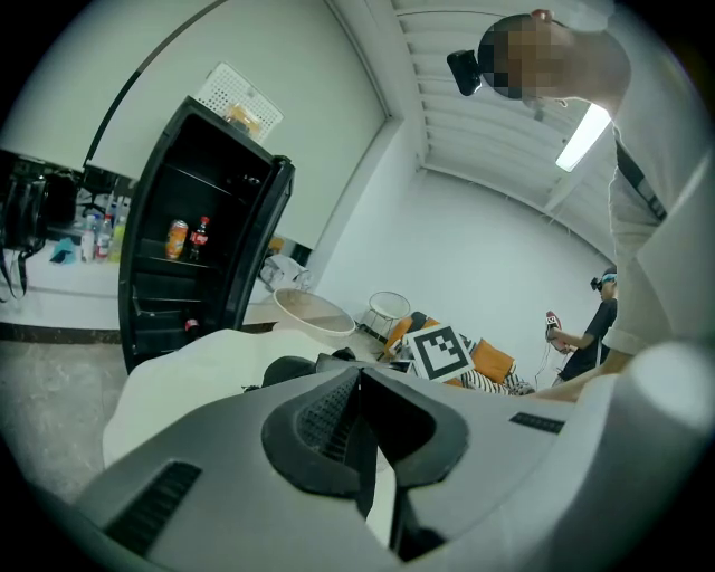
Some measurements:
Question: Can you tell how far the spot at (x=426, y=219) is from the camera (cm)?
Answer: 225.6 cm or so.

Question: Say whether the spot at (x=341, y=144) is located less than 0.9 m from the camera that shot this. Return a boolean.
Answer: False

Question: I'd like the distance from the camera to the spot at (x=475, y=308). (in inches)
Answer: 77.3 in or so.

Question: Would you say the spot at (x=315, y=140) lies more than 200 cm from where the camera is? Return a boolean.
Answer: False

